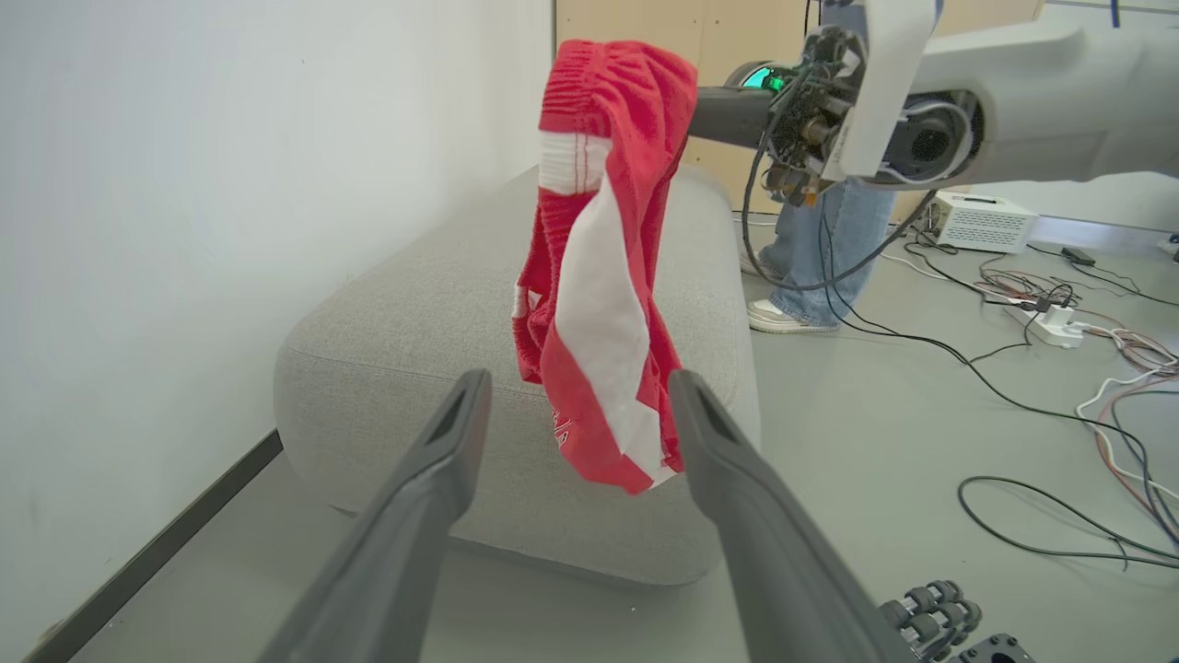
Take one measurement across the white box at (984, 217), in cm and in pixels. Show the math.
Real size ≈ 21.8 cm
Edges: (980, 250), (987, 196)
Size in pixels = sqrt((987 - 980)^2 + (250 - 196)^2) = 54 px
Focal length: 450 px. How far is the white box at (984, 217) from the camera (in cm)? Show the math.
Distance from the camera = focal length * real size / size in pixels = 450 * 21.8 / 54 = 181.7 cm
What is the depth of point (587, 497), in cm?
44.3
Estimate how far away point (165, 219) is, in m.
0.575
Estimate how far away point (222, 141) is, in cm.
63.0
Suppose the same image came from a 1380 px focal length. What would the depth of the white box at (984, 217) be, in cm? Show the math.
Distance from the camera = focal length * real size / size in pixels = 1380 * 21.8 / 54 = 557.1 cm
